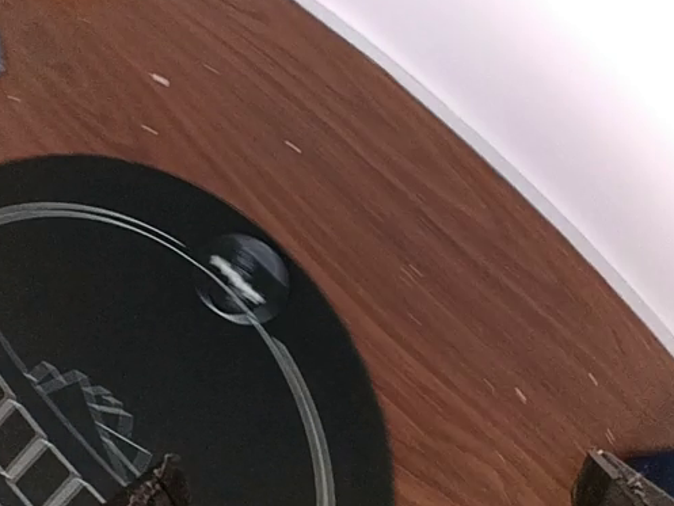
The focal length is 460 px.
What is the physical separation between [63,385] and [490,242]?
36.0 centimetres

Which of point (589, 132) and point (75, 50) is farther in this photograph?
point (75, 50)

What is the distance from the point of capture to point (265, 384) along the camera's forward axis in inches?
12.00

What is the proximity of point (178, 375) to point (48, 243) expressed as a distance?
14.0 centimetres

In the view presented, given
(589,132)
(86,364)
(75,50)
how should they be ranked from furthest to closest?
1. (75,50)
2. (589,132)
3. (86,364)

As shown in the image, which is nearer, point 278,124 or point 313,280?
point 313,280

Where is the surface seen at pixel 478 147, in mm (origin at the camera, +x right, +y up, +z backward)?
(137, 103, -426)

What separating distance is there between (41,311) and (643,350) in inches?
21.24

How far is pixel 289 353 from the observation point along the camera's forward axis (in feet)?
1.038

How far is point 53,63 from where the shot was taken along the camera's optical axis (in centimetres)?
35.5

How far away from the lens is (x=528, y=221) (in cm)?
41.0

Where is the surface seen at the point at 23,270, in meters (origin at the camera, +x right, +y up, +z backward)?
(-0.233, -0.014, -0.288)

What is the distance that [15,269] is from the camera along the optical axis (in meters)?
0.287

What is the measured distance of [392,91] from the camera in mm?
427

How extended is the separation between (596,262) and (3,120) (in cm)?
57.8

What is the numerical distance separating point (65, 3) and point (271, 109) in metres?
0.271

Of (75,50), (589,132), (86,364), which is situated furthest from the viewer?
(75,50)

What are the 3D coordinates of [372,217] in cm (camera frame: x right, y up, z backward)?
(2.9, 2.9, -37.2)

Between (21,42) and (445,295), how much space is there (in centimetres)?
47.3

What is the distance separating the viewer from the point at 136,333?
0.296 m

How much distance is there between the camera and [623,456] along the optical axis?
1.132ft

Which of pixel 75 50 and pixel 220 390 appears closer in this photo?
pixel 220 390

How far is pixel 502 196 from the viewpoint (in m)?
0.413
